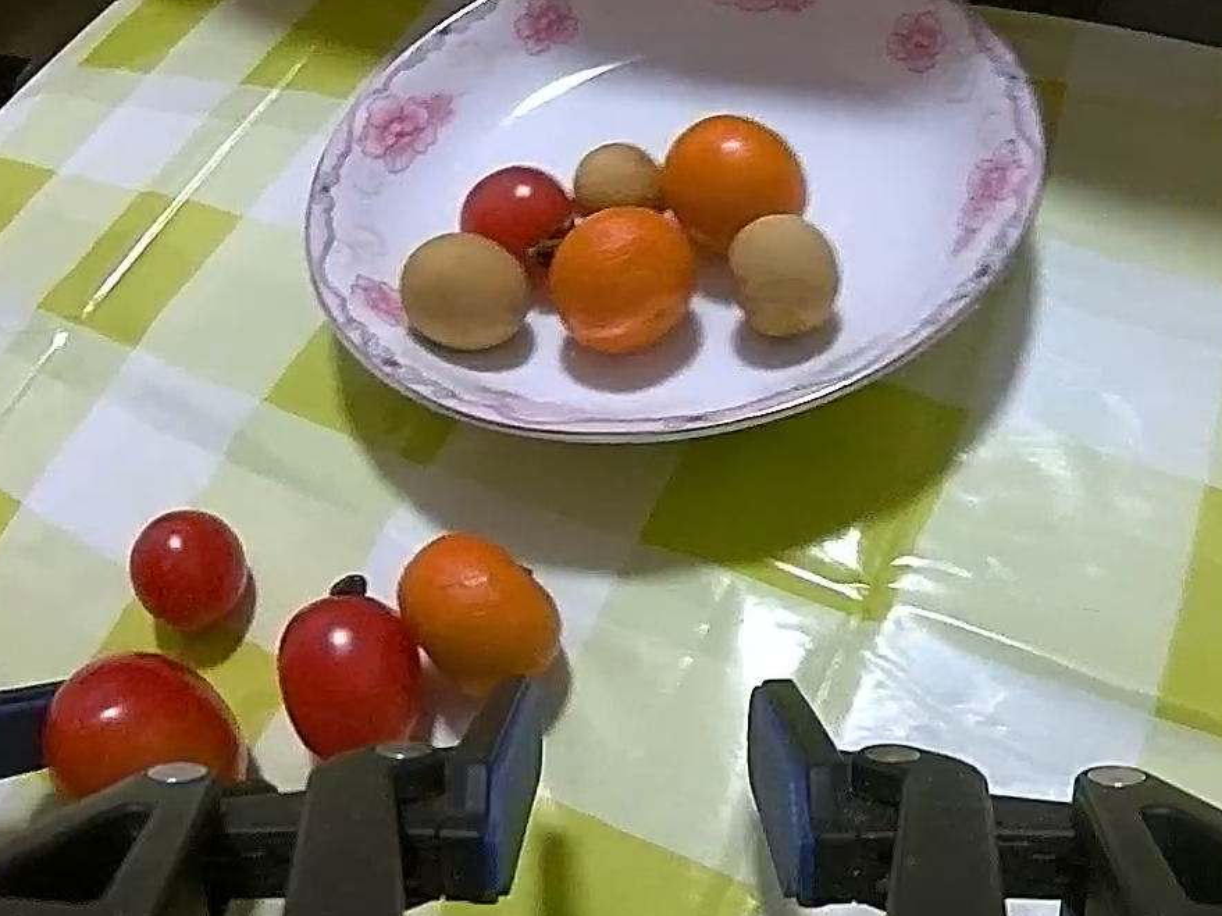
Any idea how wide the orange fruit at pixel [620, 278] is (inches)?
1.3

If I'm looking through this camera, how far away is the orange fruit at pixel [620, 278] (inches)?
8.7

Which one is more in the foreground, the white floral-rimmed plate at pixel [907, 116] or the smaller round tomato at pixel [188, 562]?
smaller round tomato

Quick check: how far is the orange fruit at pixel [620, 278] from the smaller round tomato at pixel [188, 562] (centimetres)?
11.4

